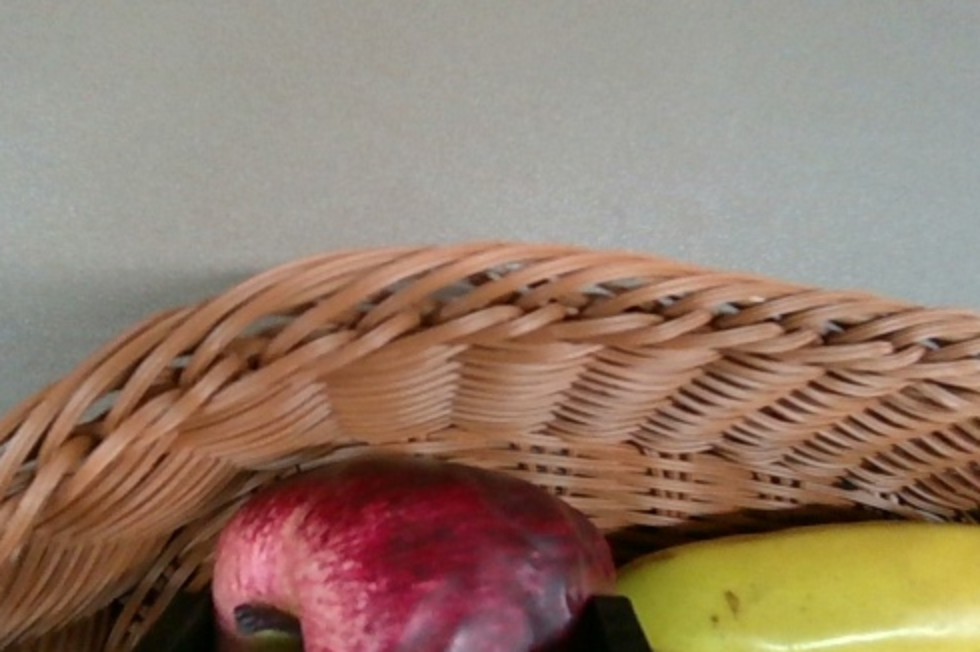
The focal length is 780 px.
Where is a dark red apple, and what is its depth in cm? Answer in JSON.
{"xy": [405, 643], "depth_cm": 12.0}
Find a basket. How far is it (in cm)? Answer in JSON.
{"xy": [465, 371], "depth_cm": 14.2}
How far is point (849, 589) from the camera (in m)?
0.164
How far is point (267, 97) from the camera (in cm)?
17.7
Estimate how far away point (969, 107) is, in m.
0.217
